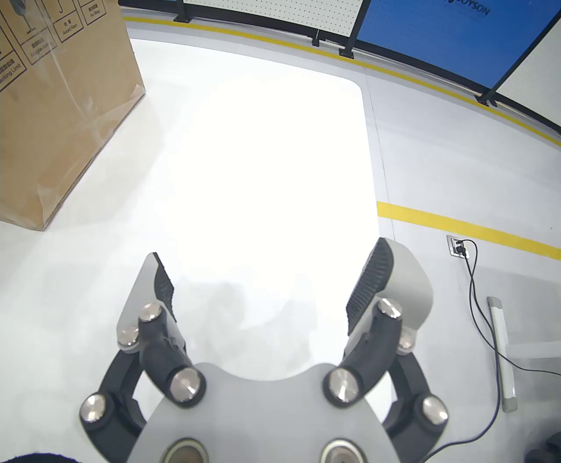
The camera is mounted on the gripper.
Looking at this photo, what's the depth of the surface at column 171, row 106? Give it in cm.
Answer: 28.9 cm
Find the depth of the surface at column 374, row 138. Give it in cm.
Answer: 130.8 cm
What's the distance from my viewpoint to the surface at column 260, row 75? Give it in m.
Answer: 0.347 m
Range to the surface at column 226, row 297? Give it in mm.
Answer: 193 mm
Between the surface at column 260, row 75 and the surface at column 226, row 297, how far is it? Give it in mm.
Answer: 361 mm
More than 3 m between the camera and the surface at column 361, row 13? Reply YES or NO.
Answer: NO
